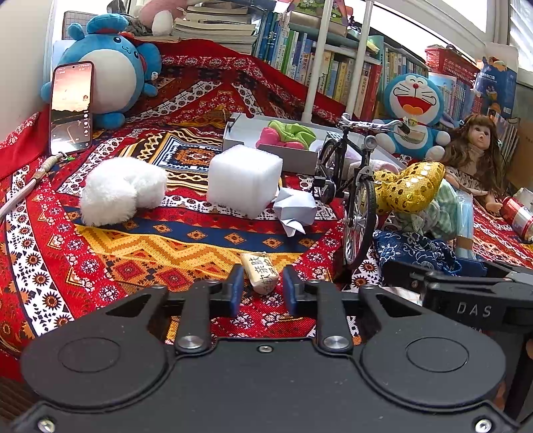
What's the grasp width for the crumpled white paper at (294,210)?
41 millimetres

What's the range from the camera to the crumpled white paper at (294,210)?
226 millimetres

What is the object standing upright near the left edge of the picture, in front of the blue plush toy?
A smartphone.

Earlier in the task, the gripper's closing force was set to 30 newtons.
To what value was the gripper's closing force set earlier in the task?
30 newtons.

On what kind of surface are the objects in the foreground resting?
They are resting on a surface covered with a red, ornately patterned cloth.

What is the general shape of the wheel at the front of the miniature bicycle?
The wheel is round.

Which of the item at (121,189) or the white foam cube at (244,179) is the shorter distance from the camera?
the item at (121,189)

